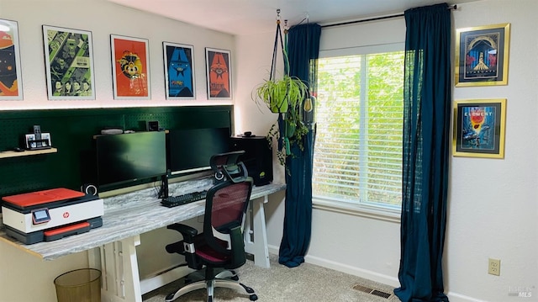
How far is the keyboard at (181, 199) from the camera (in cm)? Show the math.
Endpoints: (160, 203), (206, 195)
Physical span ≈ 37.3 cm
Span in the image = √((206 − 160)² + (203 − 195)²) = 47 px
Focal length ≈ 400 px
Depth = focal length × physical span / span in the image = 400 × 37.3 / 47 = 317.4 cm
